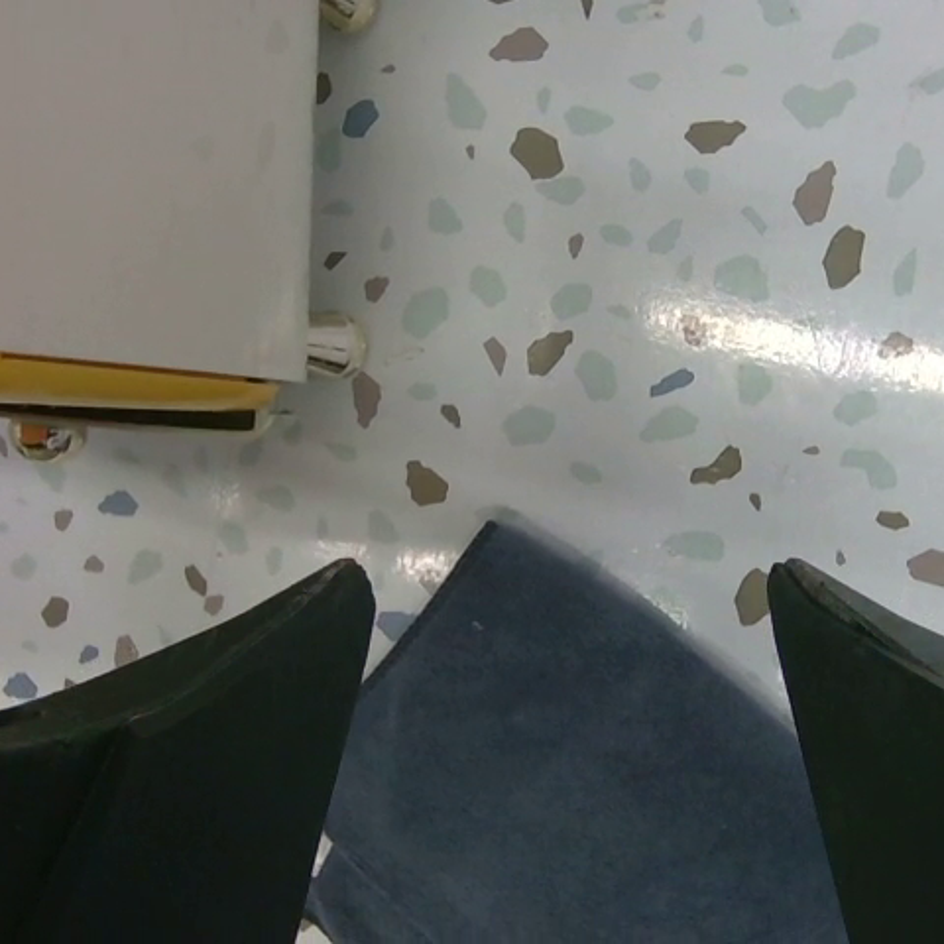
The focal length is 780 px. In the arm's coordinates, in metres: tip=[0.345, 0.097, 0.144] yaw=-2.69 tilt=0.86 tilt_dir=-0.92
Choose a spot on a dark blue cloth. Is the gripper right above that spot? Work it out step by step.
Dark blue cloth: at (559, 787)
Going straight down, the gripper lands at: (653, 521)
Gap right in the image ≈ -0.033 m
Gap up in the image ≈ -0.097 m
Image right, in the arm's axes = (cos(yaw), sin(yaw)) = (cos(-2.69), sin(-2.69)) = (-0.900, -0.436)
Image up, in the arm's axes = (-sin(yaw), cos(yaw)) = (0.436, -0.900)
Move = gap right × image right + gap up × image up = -0.033 × (-0.900, -0.436) + (-0.097) × (0.436, -0.900) = (-0.013, 0.102) m
New position = tip + move = (0.345, 0.097) + (-0.013, 0.102) = (0.332, 0.199) m
Length of the move = √((-0.013)² + 0.102²) = 0.103 m
Lined up (within 0.02 m)? 0.103 ≥ 0.02, so no
